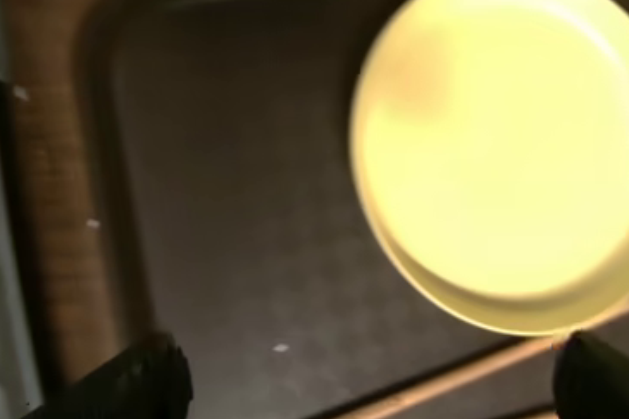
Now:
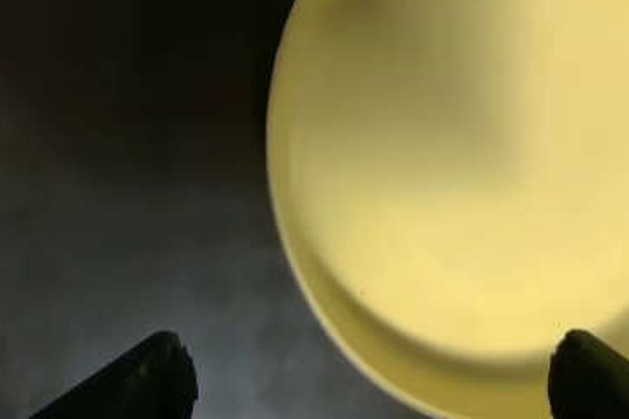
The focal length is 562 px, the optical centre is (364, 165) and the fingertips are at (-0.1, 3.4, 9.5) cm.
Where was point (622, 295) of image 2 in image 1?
[599, 254]
